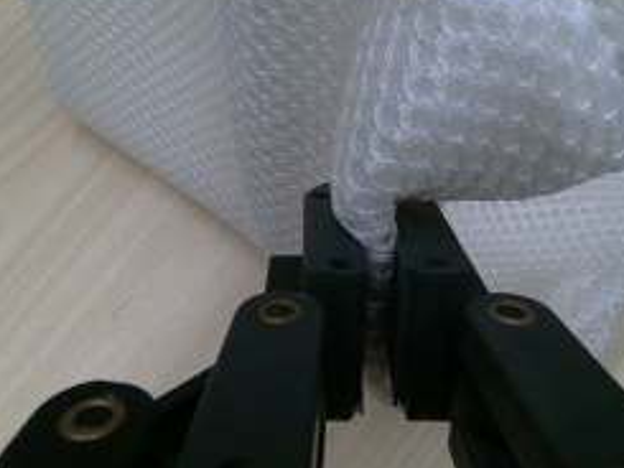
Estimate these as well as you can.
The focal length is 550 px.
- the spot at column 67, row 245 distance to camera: 19.6 cm
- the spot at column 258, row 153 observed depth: 13.6 cm
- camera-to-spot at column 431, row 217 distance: 9.7 cm
